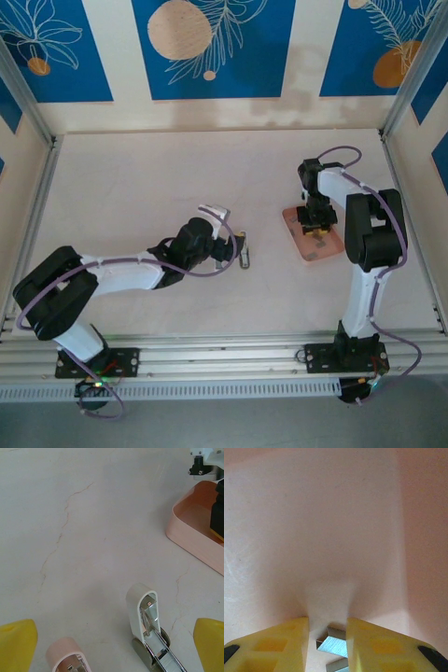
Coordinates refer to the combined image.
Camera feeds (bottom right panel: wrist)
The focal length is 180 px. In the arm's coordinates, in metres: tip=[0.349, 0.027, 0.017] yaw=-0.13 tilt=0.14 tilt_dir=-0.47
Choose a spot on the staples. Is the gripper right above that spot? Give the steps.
Staples: at (332, 646)
Spot straight below the gripper: (327, 624)
Error right in the picture ≈ 0.003 m
Error up in the picture ≈ -0.013 m
Picture right, in the arm's axes = (cos(yaw), sin(yaw)) = (cos(-0.13), sin(-0.13)) = (0.992, -0.130)
Picture up, in the arm's axes = (-sin(yaw), cos(yaw)) = (0.130, 0.992)
Move = error right × picture right + error up × picture up = 0.003 × (0.992, -0.130) + (-0.013) × (0.130, 0.992) = (0.001, -0.013) m
New position = tip + move = (0.349, 0.027) + (0.001, -0.013) = (0.350, 0.014) m
Distance to move = √(0.001² + (-0.013)²) = 0.013 m
Lined up (within 0.02 m)? 0.013 < 0.02, so yes
